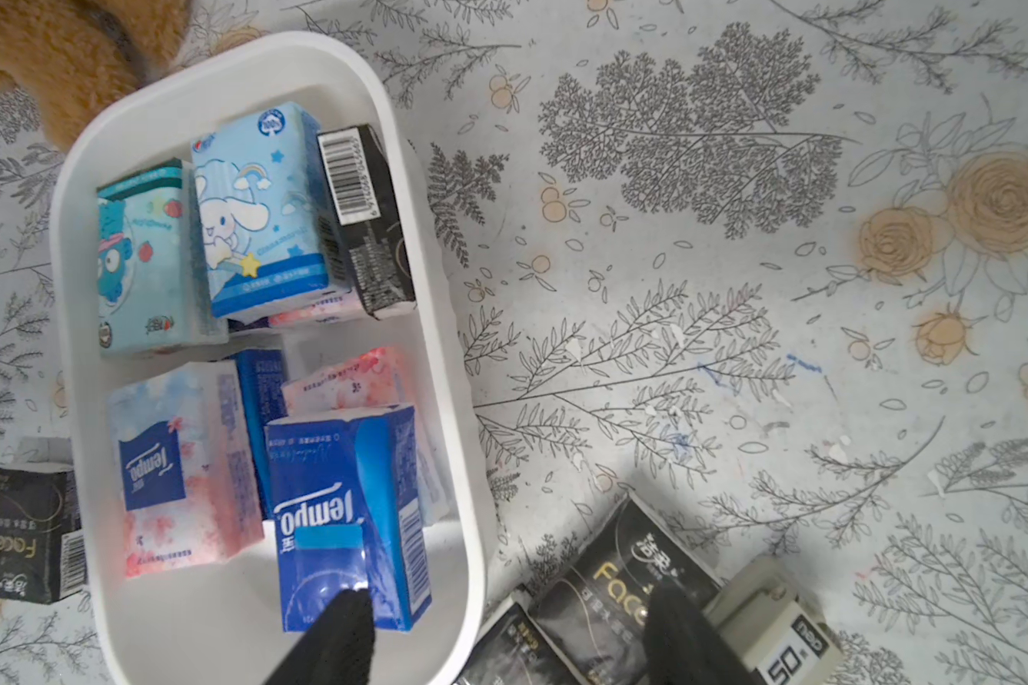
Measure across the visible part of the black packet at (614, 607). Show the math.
Actual size ≈ 6.2 cm
Edge pixels: (569, 659), (675, 540)
Apparent size = √((675 − 569)² + (659 − 540)²) = 159 px
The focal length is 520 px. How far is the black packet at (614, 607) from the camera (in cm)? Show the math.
Depth = focal length × actual size / apparent size = 520 × 6.2 / 159 = 20.3 cm
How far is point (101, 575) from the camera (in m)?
0.206
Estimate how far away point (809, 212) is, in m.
0.219
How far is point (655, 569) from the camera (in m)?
0.201
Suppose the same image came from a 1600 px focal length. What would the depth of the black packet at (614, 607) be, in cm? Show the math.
Depth = focal length × actual size / apparent size = 1600 × 6.2 / 159 = 62.4 cm
